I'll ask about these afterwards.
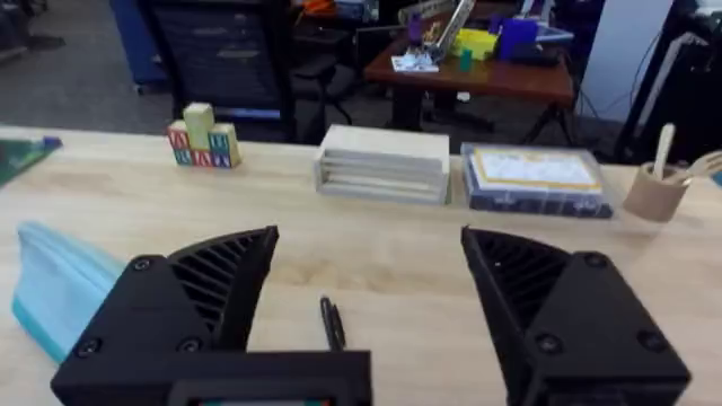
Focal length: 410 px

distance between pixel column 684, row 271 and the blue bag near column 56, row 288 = 63.5 centimeters
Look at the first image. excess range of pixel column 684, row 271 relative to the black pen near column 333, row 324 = 8.0 centimeters
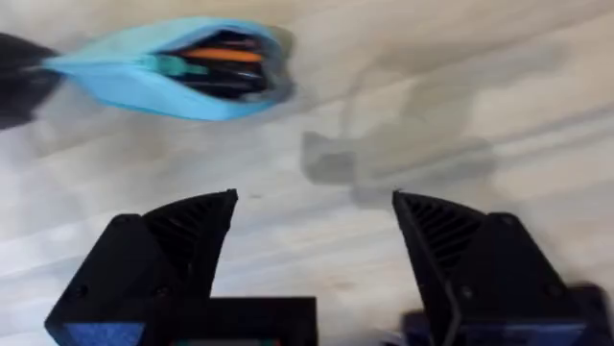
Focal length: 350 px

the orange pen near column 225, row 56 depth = 34.3 centimeters
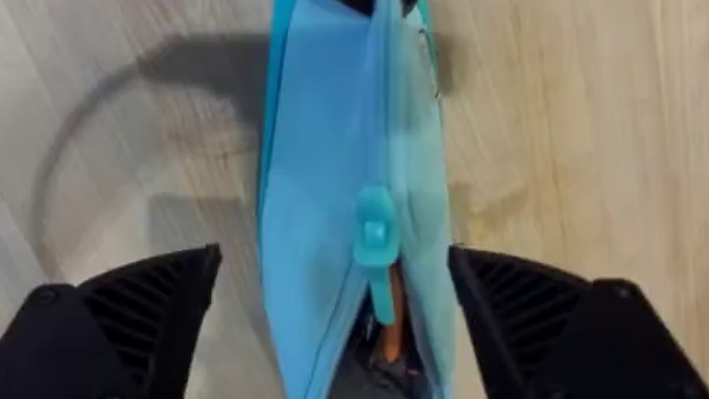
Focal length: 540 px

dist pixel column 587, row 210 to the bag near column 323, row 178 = 19.1 centimeters
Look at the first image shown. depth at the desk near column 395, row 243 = 50.4 centimeters
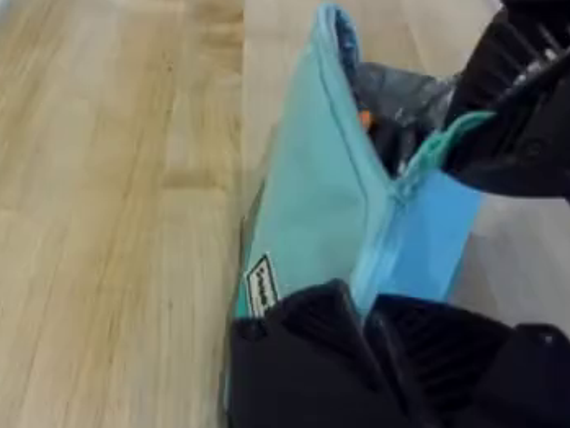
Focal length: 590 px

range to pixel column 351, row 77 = 35.5 centimeters
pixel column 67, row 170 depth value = 33.3 centimeters
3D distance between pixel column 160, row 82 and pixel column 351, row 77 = 13.2 centimeters
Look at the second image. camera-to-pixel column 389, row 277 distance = 39.1 centimeters
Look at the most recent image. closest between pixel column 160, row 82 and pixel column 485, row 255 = pixel column 485, row 255
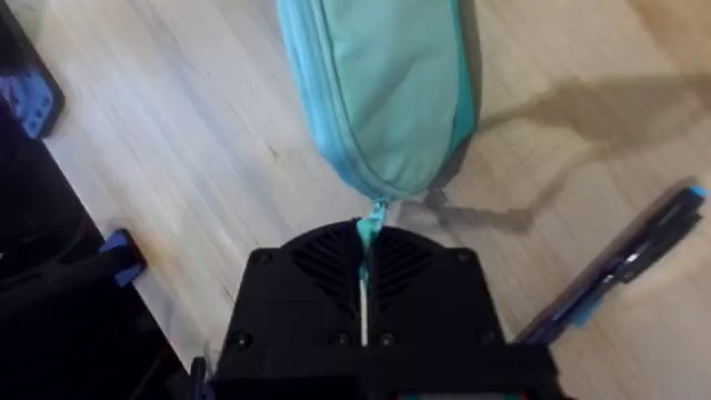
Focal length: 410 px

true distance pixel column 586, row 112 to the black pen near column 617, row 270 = 8.2 centimeters
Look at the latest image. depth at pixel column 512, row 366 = 9.7 centimeters
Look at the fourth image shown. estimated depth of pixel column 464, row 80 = 23.8 centimeters
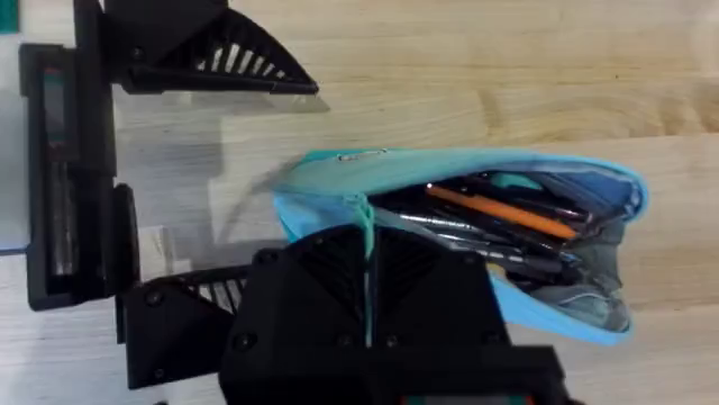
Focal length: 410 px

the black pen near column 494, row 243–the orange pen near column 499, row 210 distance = 2.4 centimeters
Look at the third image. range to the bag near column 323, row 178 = 23.3 centimeters
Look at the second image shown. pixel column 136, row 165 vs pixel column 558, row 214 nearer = pixel column 558, row 214
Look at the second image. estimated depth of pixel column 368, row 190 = 38.0 centimeters
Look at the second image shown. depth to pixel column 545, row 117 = 33.6 centimeters
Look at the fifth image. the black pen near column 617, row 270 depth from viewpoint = 20.8 centimeters
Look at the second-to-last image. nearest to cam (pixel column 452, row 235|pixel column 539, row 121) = pixel column 539, row 121
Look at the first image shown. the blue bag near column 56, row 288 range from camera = 33.7 centimeters
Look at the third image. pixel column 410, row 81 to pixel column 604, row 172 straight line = 18.8 centimeters
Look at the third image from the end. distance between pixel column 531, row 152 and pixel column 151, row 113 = 25.3 centimeters
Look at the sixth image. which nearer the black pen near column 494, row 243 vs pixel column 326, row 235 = pixel column 326, row 235
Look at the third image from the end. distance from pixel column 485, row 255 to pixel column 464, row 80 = 14.2 centimeters
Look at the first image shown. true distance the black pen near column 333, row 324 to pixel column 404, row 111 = 128.8 centimeters
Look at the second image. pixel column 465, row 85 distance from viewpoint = 34.5 centimeters
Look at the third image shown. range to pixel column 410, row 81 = 20.2 centimeters
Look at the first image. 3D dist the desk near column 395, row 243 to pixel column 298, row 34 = 160.6 centimeters
